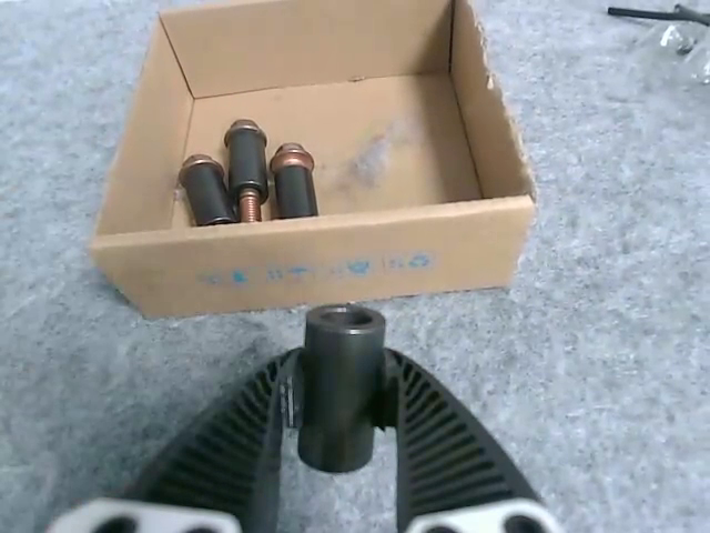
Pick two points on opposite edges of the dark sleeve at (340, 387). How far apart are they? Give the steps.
Actual size: about 2.0 cm
Opposite edges: (302, 383), (382, 393)
Size in pixels = sqrt((382 - 302)^2 + (393 - 383)^2) = 81 px
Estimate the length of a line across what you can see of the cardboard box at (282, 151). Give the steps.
Actual size: about 15.3 cm
Opposite edges: (112, 166), (514, 132)
Size in pixels = sqrt((514 - 112)^2 + (166 - 132)^2) = 403 px
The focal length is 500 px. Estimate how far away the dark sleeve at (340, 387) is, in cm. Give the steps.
Depth = focal length * actual size / size in pixels = 500 * 2.0 / 81 = 12.3 cm
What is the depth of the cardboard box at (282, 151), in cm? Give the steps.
Depth = focal length * actual size / size in pixels = 500 * 15.3 / 403 = 19.0 cm
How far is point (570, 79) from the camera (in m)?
0.278
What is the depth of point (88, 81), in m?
0.306
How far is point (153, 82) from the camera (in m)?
0.233
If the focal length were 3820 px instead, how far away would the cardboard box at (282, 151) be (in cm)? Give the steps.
Depth = focal length * actual size / size in pixels = 3820 * 15.3 / 403 = 145.0 cm
